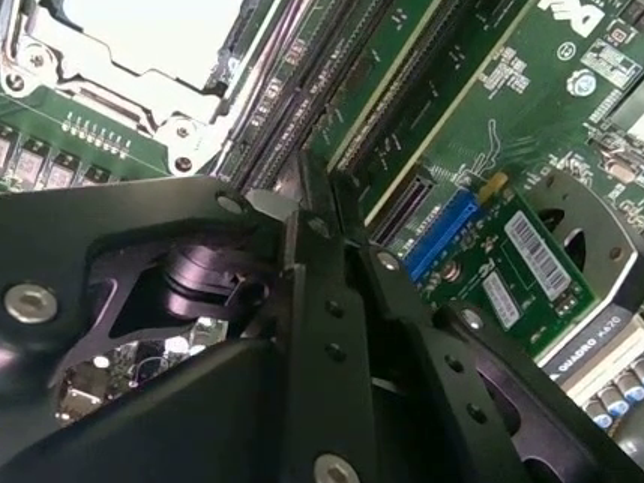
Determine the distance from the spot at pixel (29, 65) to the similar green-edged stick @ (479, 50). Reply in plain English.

I get 12.5 cm.

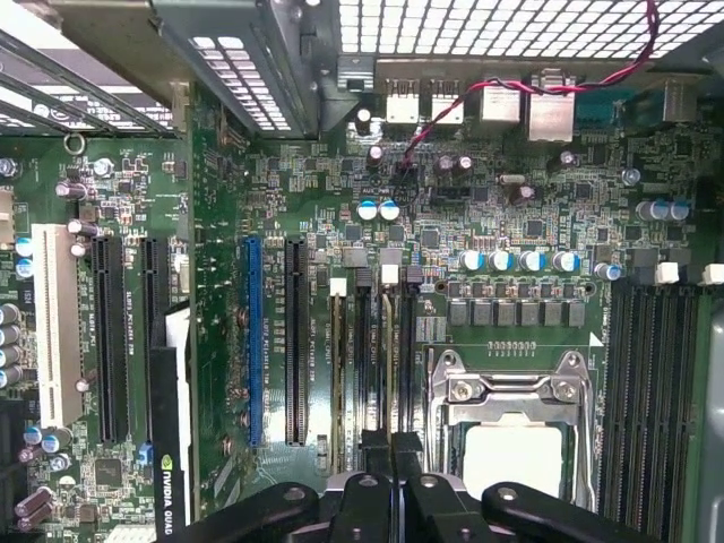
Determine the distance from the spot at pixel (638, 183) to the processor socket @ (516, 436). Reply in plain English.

I get 12.4 cm.

